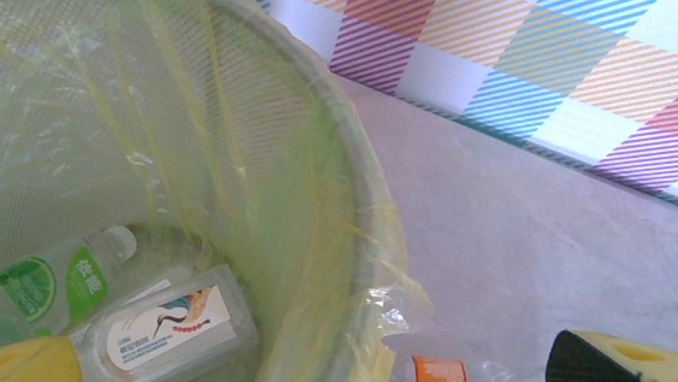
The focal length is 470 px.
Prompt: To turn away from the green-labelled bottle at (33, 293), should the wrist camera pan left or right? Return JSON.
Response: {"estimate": "right"}

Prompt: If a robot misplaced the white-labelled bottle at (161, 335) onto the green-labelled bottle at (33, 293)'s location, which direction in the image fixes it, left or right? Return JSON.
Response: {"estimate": "right"}

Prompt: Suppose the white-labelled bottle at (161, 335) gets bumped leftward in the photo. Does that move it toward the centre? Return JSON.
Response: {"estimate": "no"}

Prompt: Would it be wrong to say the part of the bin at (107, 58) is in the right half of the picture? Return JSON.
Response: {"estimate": "yes"}

